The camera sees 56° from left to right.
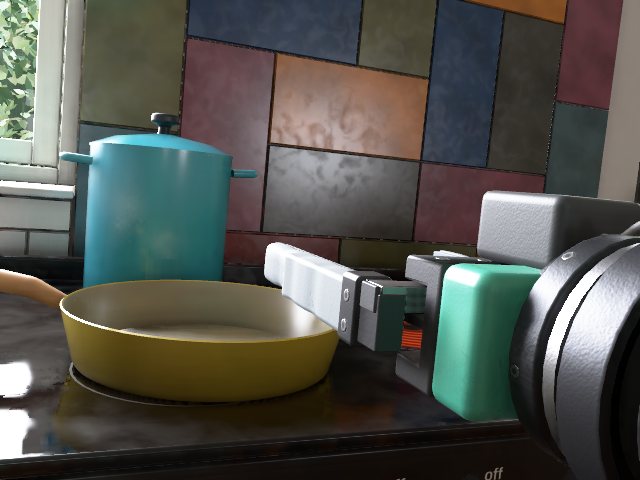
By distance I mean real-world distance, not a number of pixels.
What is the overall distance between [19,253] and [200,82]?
0.367m

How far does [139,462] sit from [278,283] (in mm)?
176

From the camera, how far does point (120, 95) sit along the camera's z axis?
0.894 meters

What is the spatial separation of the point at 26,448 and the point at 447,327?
29.5cm

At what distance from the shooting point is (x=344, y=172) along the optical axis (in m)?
1.040

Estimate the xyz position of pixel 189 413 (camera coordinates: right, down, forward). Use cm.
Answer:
(-9.2, 12.2, 42.4)

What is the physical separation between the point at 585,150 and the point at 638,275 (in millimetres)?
1215

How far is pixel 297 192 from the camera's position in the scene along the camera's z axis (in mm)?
1013

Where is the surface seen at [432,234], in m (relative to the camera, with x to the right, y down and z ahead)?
(0.209, -0.010, 1.120)

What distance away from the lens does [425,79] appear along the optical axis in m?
1.078

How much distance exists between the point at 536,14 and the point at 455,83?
0.223m

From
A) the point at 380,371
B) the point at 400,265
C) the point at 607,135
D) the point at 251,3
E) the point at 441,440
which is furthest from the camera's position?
the point at 607,135

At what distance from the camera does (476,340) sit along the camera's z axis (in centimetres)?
15.2

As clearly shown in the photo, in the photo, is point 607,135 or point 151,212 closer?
point 151,212

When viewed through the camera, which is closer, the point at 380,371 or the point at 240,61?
the point at 380,371

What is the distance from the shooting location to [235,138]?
3.163 feet

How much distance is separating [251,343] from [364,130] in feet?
2.215

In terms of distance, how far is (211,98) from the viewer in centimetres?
94.3

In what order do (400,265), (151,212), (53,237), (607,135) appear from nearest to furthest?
(151,212) → (53,237) → (400,265) → (607,135)

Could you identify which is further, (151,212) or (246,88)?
(246,88)

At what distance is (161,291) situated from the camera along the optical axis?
0.647 m

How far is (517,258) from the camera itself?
175mm

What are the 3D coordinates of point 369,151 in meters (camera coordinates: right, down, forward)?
(0.086, -0.154, 1.053)
